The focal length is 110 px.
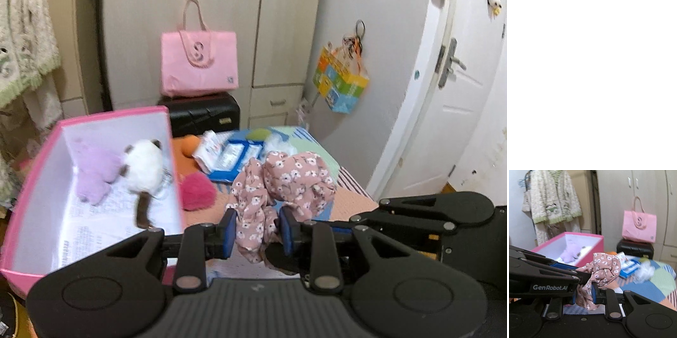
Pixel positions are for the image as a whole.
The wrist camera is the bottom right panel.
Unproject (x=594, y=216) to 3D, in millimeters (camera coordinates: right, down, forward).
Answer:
(32, -484, 1334)

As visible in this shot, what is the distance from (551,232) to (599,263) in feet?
5.206

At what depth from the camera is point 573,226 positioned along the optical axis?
1.290m

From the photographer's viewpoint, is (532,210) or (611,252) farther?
(532,210)

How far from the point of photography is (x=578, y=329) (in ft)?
0.146

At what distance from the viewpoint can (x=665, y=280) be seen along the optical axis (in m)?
0.336

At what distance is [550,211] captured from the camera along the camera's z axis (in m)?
0.896

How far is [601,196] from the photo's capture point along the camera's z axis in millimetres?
981

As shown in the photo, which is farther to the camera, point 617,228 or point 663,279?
point 617,228

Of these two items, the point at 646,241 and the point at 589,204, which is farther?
the point at 589,204

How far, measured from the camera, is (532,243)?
145.8cm

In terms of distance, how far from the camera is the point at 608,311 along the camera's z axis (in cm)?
5.9

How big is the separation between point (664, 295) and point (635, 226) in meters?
0.756

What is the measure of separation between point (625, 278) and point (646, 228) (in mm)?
699

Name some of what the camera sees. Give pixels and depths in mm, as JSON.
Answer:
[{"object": "patchwork bed", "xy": [649, 287], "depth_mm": 318}]

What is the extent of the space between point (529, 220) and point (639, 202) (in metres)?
1.458

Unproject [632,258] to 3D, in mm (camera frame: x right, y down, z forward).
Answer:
(192, 17, 492)

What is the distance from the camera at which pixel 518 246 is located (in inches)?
49.04
